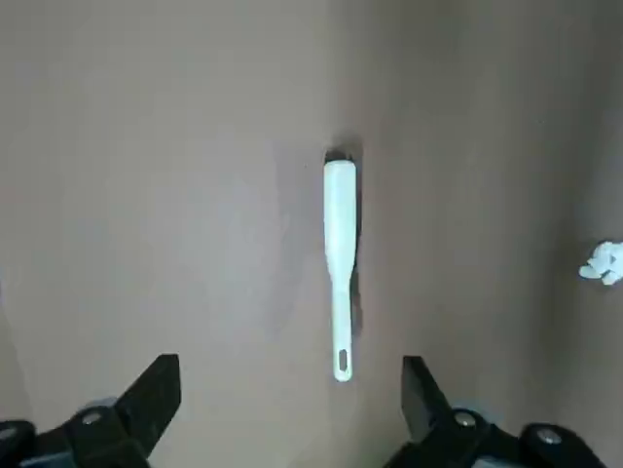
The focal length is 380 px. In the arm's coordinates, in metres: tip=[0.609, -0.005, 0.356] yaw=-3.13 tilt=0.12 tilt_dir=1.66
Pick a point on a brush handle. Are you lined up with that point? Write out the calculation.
Brush handle: at (341, 173)
Where the gripper would land: (308, 213)
Error right in the image ≈ 0.039 m
Error up in the image ≈ 0.055 m
Image right, in the arm's axes = (cos(yaw), sin(yaw)) = (cos(-3.13), sin(-3.13)) = (-1.000, -0.012)
Image up, in the arm's axes = (-sin(yaw), cos(yaw)) = (0.012, -1.000)
Move = error right × image right + error up × image up = 0.039 × (-1.000, -0.012) + 0.055 × (0.012, -1.000) = (-0.038, -0.055) m
Target = tip + move = (0.609, -0.005) + (-0.038, -0.055) = (0.571, -0.060) m
Length of the move = √((-0.038)² + (-0.055)²) = 0.067 m
Lined up (within 0.02 m)? 0.067 ≥ 0.02, so no
